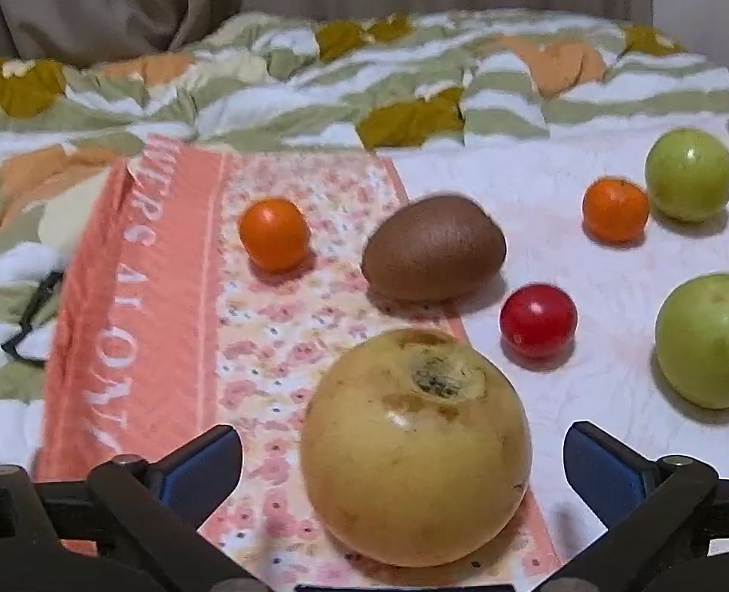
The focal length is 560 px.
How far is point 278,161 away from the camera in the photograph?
39.4 centimetres

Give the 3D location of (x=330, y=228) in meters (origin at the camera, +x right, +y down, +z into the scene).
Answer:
(-0.019, -0.037, 0.307)

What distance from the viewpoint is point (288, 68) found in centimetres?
100.6

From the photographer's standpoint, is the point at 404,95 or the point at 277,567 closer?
the point at 277,567

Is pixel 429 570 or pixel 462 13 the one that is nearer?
pixel 429 570

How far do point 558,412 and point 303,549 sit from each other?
0.108m

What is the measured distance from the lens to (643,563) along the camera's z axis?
64 millimetres

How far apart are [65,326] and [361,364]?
15.2 centimetres

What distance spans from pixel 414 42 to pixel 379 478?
1080 millimetres

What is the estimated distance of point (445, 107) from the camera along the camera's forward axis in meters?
0.753

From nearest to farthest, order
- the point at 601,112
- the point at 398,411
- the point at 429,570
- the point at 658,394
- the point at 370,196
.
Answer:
the point at 398,411
the point at 429,570
the point at 658,394
the point at 370,196
the point at 601,112

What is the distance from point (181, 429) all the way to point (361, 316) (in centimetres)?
9.4

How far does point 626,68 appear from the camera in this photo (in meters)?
0.907

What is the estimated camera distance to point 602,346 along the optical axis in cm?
22.5

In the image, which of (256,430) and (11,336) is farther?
(11,336)

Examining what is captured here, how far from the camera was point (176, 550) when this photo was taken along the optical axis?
7.2 cm

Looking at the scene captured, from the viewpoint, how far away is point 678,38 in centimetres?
119.3

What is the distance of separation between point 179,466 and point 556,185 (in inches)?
10.91

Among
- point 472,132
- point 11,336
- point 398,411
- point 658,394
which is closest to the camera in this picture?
point 398,411

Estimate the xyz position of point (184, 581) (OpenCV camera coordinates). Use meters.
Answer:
(-0.024, 0.037, 0.065)

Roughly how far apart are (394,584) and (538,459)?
0.069 metres

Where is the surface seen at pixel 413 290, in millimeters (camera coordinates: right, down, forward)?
(21, -2, 239)

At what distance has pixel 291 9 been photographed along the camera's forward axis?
129.3 centimetres
